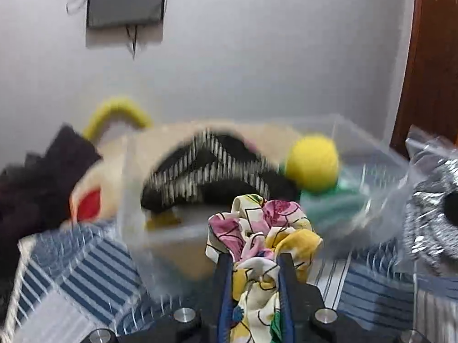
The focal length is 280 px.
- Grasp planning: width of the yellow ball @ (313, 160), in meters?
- 0.05 meters
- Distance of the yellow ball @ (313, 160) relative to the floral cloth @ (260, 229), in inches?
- 5 inches
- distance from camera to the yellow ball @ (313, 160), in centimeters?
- 23 centimeters
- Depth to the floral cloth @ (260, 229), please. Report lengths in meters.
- 0.13 meters
